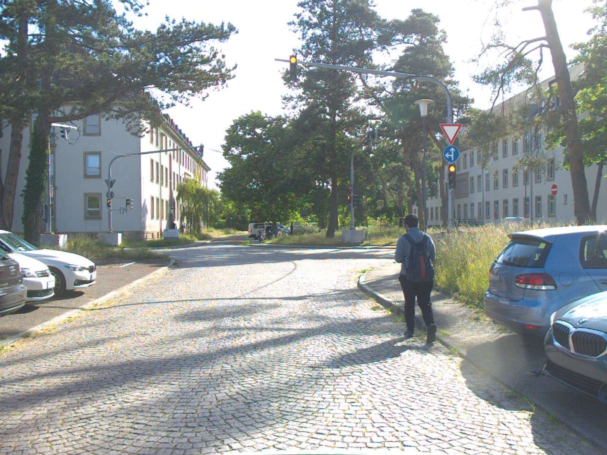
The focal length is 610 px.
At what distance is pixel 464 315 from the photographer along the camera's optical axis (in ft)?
32.4

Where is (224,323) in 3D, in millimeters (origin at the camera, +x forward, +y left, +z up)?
(9772, 1258, -1463)

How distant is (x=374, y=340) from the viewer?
841 cm

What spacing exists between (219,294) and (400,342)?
648cm

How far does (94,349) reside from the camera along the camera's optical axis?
8.06 metres

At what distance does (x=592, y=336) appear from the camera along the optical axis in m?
4.94

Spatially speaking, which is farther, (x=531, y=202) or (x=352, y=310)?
(x=531, y=202)

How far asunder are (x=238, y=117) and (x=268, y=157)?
7.13 metres

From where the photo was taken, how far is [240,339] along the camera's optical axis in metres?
8.45

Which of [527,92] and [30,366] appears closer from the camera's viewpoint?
[30,366]

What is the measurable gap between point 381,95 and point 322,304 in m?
35.5

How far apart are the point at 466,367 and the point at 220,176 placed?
57.6m

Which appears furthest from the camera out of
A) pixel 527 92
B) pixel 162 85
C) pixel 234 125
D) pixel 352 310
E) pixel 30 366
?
pixel 234 125

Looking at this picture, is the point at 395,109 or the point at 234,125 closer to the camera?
the point at 395,109

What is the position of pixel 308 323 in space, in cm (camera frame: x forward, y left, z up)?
(987, -8, -147)

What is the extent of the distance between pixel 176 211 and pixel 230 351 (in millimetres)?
70218

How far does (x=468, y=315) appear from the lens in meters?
9.90

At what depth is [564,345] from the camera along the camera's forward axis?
534cm

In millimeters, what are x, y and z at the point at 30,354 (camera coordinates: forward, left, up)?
(8012, 3541, -1571)

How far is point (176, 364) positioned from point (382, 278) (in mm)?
10944

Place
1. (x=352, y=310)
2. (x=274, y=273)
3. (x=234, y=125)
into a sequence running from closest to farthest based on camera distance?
(x=352, y=310) → (x=274, y=273) → (x=234, y=125)

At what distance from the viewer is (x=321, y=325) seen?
9.76 metres

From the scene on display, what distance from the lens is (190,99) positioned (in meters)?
27.8
